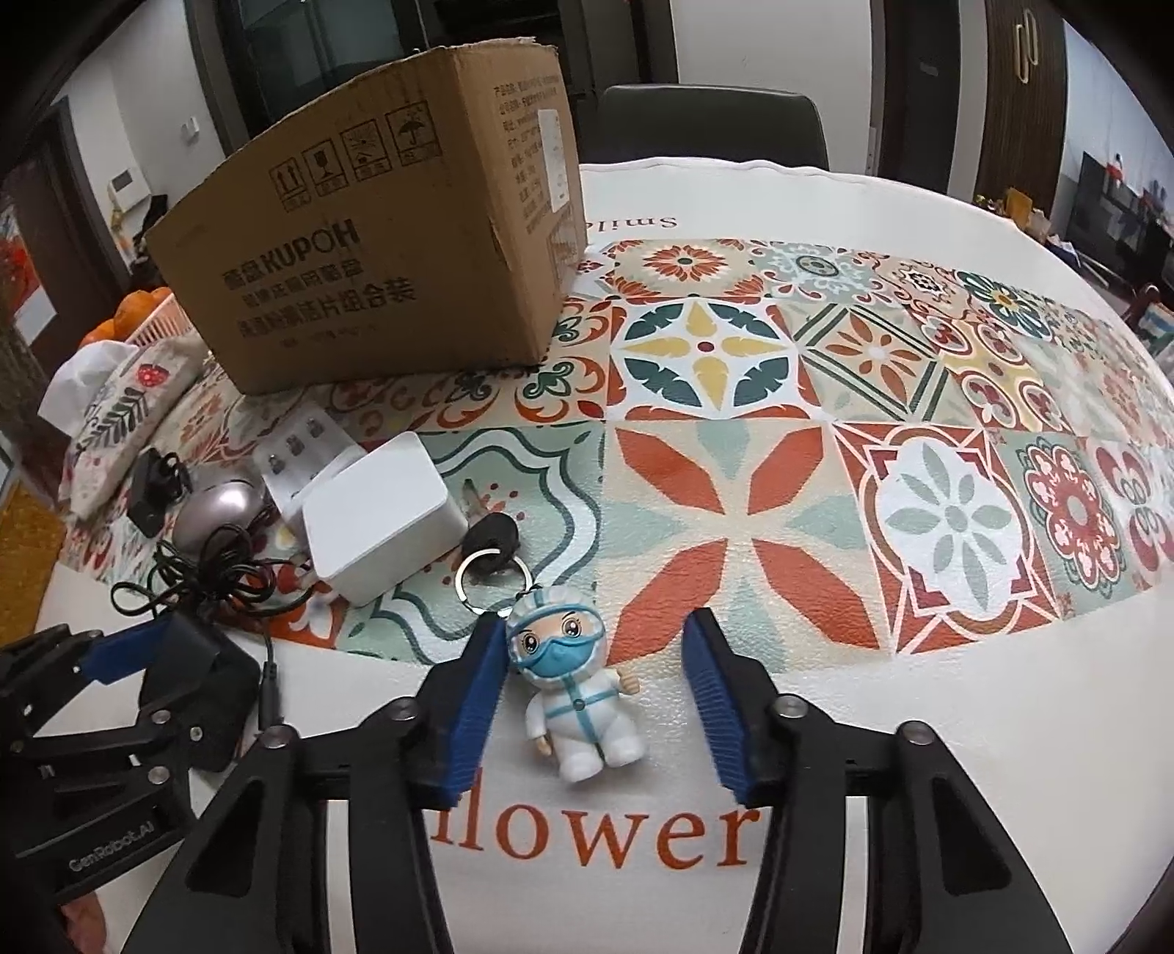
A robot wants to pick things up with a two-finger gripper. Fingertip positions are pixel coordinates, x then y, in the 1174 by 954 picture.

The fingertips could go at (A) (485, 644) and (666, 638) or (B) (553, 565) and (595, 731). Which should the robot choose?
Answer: A

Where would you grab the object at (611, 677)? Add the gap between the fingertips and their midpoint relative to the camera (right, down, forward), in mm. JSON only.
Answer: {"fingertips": [[489, 702], [674, 671]], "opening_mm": 51, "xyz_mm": [-4, 49, 114]}

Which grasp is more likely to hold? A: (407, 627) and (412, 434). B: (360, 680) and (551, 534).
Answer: A

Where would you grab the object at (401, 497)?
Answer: [[322, 615], [480, 474]]

